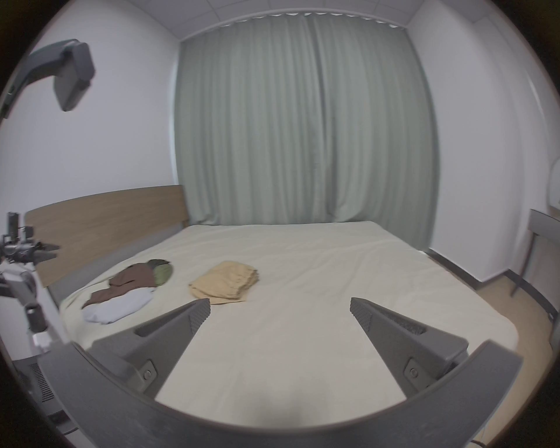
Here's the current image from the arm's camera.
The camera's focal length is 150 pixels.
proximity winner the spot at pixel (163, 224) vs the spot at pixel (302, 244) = the spot at pixel (302, 244)
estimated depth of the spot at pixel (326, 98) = 107 centimeters
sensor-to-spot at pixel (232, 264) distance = 67 centimeters
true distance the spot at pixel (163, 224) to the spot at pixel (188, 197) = 41 centimeters
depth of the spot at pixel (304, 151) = 130 centimeters
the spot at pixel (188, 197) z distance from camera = 147 centimeters
